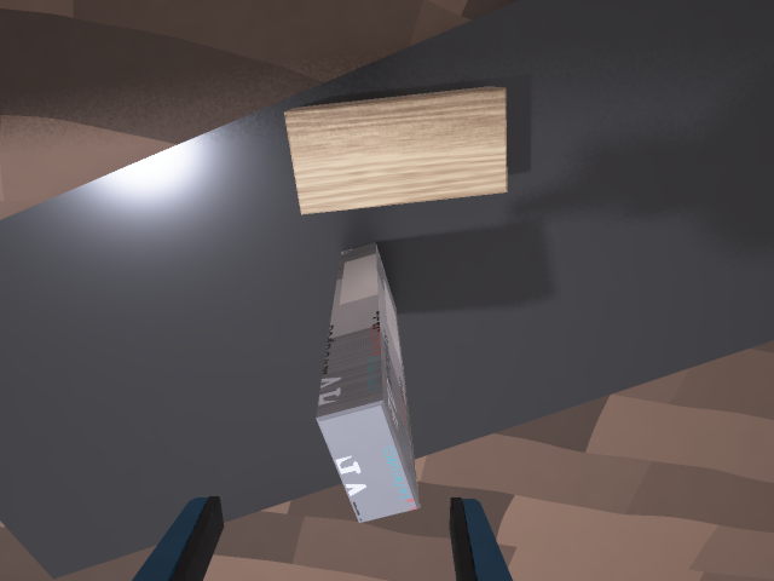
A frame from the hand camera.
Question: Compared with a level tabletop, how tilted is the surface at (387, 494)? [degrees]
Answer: 0

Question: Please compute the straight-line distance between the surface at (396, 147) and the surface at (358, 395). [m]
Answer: 0.108

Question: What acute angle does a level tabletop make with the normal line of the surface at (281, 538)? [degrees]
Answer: 90

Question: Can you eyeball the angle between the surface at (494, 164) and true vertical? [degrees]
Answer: 90

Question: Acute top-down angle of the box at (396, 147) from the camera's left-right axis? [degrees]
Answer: 6

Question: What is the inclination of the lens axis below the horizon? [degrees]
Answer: 68

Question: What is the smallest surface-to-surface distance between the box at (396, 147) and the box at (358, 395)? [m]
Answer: 0.024

